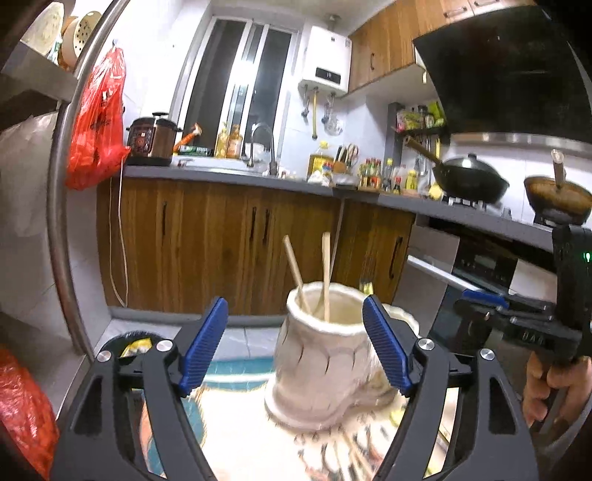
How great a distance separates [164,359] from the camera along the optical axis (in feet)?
0.22

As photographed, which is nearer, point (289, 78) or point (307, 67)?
point (307, 67)

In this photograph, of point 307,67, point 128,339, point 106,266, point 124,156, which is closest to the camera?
point 128,339

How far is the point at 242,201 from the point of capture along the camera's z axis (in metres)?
0.97

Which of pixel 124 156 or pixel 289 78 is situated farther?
pixel 289 78

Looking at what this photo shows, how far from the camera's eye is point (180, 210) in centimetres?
89.6

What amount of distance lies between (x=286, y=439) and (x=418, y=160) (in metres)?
1.50

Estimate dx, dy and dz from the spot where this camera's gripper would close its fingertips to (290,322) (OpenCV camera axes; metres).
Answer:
(-0.002, 0.034, 0.058)

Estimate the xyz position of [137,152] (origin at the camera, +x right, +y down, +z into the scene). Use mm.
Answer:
(-733, -426, 829)

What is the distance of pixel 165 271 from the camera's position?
0.94 metres

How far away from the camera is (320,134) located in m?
1.54

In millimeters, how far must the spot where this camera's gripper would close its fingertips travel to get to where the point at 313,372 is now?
84

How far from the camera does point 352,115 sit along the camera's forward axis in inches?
58.42

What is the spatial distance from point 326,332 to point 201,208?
0.90m

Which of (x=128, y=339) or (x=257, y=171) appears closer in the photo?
(x=128, y=339)

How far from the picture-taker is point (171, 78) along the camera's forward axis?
1018 millimetres

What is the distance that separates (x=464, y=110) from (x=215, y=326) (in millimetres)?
1305

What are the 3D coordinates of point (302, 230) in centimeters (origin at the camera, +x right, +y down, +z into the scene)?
(4.5, -6.1, 109.8)

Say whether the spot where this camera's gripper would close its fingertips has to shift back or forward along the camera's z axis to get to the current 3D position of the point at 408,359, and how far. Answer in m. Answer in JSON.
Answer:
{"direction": "back", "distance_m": 0.058}

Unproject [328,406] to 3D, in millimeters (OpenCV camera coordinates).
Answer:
(34, 161, 182)

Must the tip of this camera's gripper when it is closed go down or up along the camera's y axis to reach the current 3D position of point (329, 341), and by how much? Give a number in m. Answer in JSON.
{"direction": "down", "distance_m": 0.042}

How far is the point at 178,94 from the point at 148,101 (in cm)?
34.4

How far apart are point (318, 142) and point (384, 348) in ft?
5.43

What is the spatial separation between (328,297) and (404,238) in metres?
0.60

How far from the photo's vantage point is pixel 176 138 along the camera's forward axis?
1369 millimetres

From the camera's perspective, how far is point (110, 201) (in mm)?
768

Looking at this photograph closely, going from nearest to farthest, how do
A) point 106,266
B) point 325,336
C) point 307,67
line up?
1. point 325,336
2. point 106,266
3. point 307,67
